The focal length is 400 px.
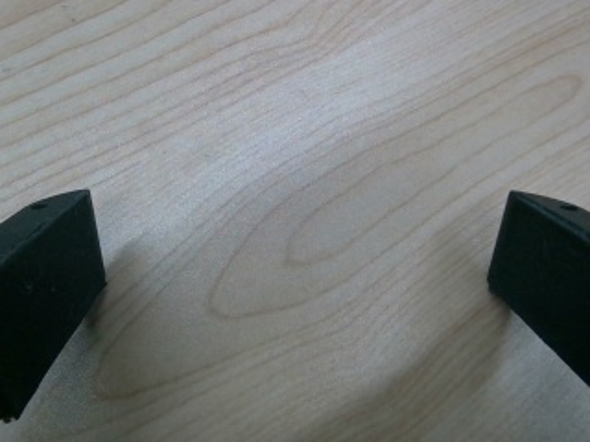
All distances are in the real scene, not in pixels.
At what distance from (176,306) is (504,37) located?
0.127 m

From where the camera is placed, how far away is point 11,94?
0.354ft

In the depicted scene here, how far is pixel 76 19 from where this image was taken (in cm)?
12.0

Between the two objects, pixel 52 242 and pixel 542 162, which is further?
pixel 542 162

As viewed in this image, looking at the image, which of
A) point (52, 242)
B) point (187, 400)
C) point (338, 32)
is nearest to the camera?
point (52, 242)

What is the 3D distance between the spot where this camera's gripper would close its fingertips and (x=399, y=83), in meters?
0.054

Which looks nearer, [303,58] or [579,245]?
[579,245]

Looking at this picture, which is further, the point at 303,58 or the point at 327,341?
the point at 303,58

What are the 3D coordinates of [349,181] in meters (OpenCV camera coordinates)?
(0.014, -0.010, 0.106)

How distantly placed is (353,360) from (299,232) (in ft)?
0.105

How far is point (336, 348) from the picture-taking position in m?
0.090

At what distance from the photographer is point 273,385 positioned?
0.086 metres

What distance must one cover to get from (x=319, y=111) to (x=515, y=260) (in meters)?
0.062

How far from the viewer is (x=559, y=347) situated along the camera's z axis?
73 millimetres

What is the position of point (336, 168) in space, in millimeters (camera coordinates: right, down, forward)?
(11, -14, 107)

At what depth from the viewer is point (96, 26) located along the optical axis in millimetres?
119

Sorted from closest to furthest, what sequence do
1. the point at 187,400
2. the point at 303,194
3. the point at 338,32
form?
the point at 187,400 → the point at 303,194 → the point at 338,32

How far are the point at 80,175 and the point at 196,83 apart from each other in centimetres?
4.1

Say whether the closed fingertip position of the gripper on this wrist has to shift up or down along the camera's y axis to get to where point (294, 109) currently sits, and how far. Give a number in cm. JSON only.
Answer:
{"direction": "up", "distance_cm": 3.8}

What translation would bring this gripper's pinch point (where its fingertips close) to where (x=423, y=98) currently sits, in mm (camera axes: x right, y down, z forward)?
(34, -42, 4)

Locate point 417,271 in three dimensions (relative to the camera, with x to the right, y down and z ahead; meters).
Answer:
(0.029, 0.012, 0.098)

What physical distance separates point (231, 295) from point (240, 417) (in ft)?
0.085

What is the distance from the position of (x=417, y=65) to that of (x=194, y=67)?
6.7 cm

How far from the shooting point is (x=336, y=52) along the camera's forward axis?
0.122m

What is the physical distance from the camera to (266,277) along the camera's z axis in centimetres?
9.5

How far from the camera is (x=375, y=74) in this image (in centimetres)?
11.9

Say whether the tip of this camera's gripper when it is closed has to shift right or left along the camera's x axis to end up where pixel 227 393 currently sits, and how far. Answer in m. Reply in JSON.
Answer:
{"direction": "left", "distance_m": 0.018}
